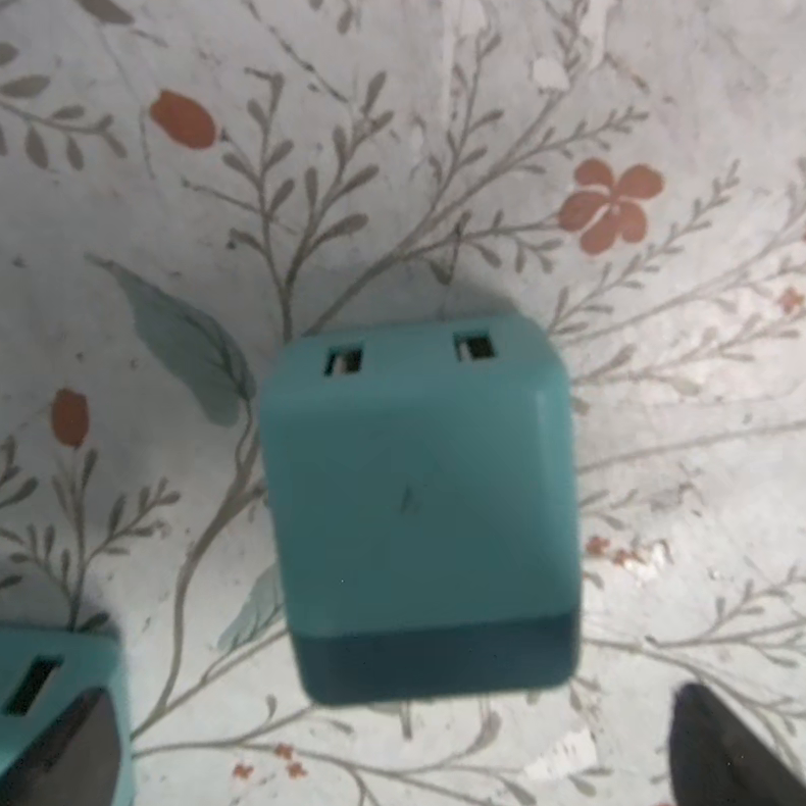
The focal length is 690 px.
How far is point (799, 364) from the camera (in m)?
0.109
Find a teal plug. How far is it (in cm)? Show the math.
Pixel: (419, 505)
Endpoints: (273, 527), (575, 495)
Apparent span = sqrt((575 - 273)**2 + (527 - 495)**2) = 304 px
True span ~ 4.0 cm
Depth = focal length * true span / apparent span = 690 * 4.0 / 304 = 9.1 cm
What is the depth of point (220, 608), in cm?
12.4
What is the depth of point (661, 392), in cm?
11.1
